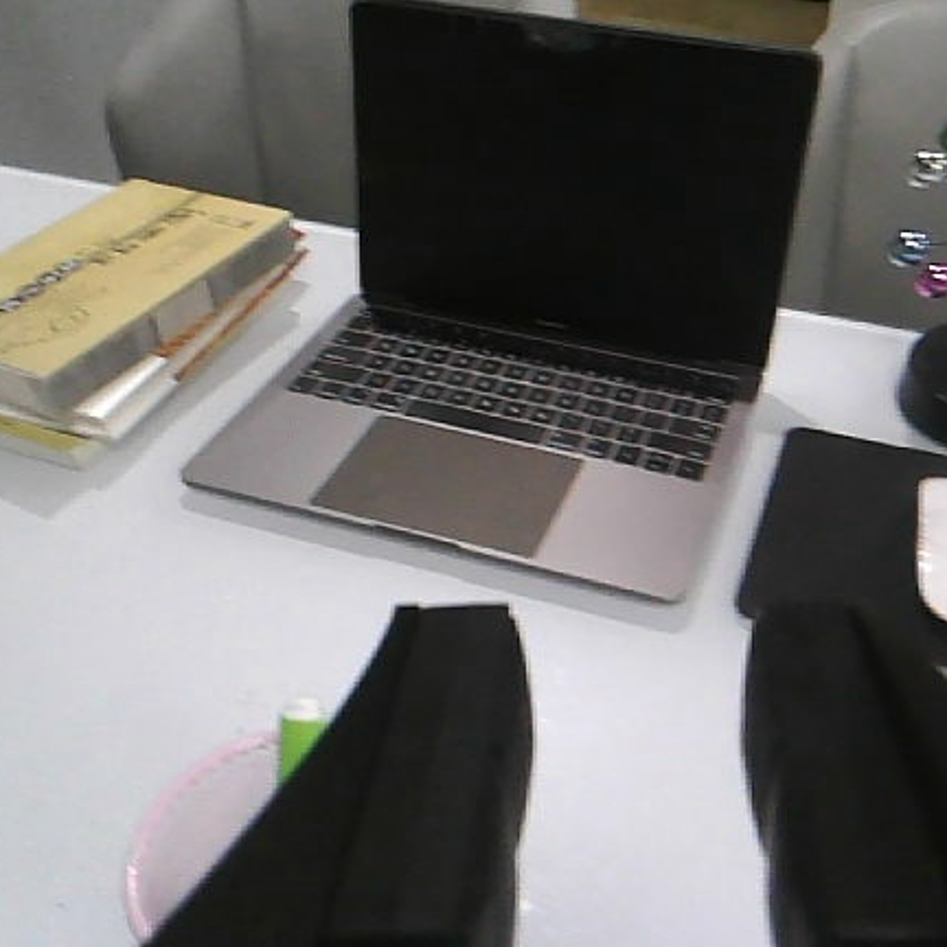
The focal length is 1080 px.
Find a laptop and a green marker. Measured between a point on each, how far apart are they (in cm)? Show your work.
Laptop: pixel (531, 393), depth ≈ 68.9 cm
Green marker: pixel (301, 717), depth ≈ 36.6 cm
Offset in the image plane ≈ 12.3 cm
Depth offset = 68.9 - 36.6 = 32.3 cm
Total distance = sqrt(offset in the image plane^2 + depth offset^2) = sqrt(12.3^2 + 32.3^2) = 34.6 cm
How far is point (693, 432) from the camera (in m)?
0.664
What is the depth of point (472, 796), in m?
0.081
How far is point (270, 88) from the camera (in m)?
1.112
